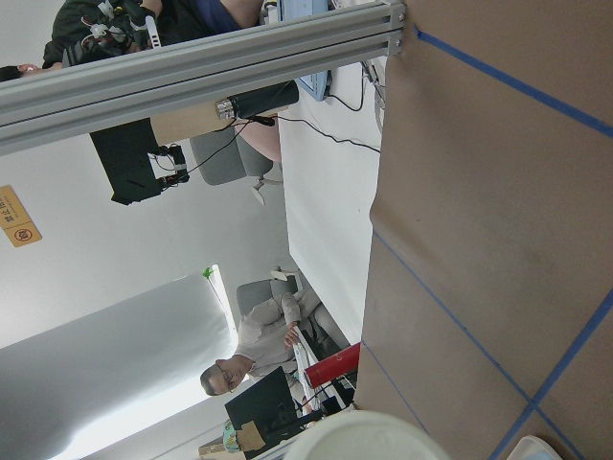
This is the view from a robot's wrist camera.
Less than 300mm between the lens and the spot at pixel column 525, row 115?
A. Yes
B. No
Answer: B
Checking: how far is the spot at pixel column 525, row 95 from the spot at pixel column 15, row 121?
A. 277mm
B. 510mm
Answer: B
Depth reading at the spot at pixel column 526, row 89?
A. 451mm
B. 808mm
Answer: A
